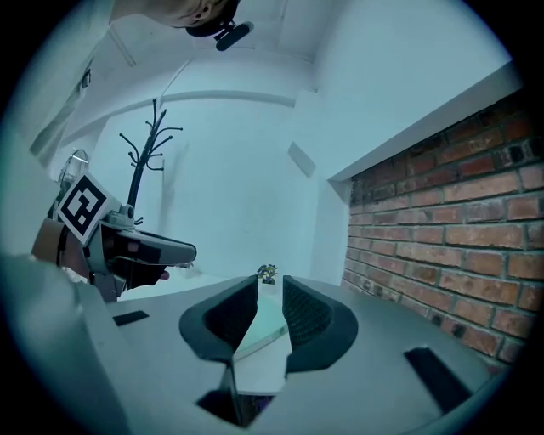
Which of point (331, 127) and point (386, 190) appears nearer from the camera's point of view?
point (386, 190)

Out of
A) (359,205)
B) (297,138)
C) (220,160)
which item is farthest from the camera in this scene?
(220,160)

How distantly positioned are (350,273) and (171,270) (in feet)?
3.361

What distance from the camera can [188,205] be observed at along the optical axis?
74.3 centimetres

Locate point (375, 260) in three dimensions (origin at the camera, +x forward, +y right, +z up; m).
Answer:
(0.436, 0.432, -0.192)

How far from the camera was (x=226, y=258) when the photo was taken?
743 millimetres

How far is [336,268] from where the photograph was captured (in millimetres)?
643

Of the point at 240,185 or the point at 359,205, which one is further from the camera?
the point at 240,185

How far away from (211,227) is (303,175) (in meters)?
0.697

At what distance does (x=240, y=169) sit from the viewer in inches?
31.58

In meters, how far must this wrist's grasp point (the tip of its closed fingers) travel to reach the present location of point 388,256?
0.537

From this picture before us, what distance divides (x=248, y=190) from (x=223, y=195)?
16.0cm

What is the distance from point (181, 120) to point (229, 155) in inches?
23.25

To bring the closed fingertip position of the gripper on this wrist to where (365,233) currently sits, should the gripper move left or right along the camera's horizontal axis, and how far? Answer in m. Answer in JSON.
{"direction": "right", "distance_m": 0.446}

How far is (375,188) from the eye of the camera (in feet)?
1.605

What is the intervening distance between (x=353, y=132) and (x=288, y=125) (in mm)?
587

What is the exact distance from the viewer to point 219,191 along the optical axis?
2.542ft

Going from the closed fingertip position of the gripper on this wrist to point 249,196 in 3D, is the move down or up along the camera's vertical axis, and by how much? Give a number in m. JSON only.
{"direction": "up", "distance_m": 0.166}

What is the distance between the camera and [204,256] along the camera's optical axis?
2.389 ft

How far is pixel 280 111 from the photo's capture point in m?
0.880

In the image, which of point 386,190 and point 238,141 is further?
point 238,141

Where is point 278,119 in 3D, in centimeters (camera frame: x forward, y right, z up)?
(86.9, 4.9, 74.8)

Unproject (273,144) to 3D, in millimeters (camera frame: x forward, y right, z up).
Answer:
(843, 8, 495)

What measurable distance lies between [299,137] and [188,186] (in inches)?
30.62

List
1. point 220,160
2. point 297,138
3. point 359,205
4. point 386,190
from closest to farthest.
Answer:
point 386,190 < point 359,205 < point 297,138 < point 220,160

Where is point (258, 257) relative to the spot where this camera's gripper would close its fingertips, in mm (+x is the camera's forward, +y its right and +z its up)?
(659, -75, -214)

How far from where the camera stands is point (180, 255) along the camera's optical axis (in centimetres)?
13.5
